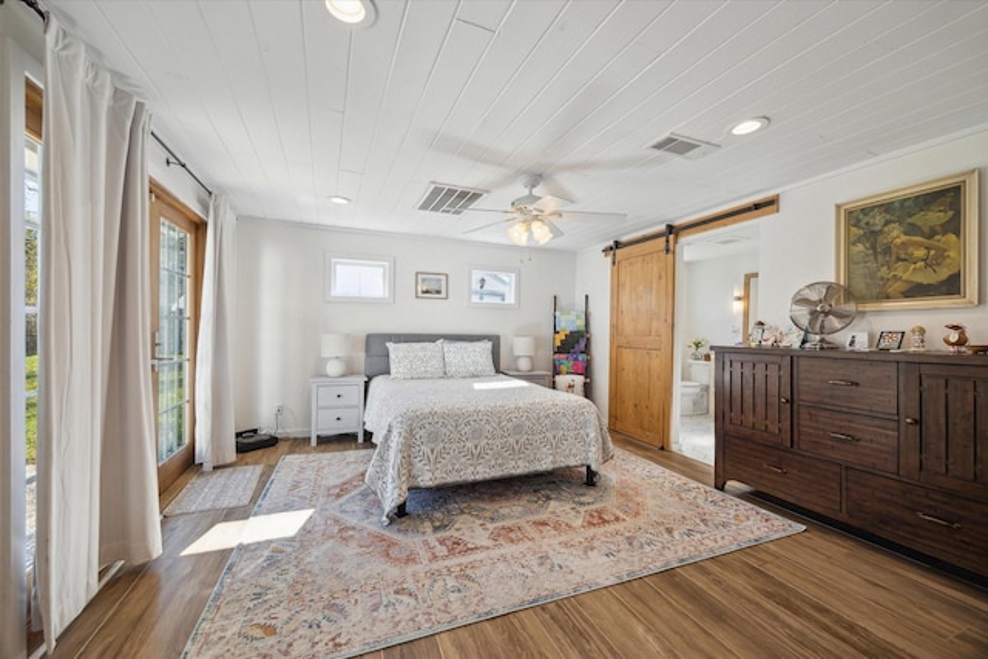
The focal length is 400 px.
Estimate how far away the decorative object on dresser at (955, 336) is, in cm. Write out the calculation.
Edges: (955, 323), (955, 352)
Actual size ≈ 16.1 cm
Apparent size = 352 - 323 = 29 px
Depth = focal length · actual size / apparent size = 400 · 16.1 / 29 = 222.1 cm
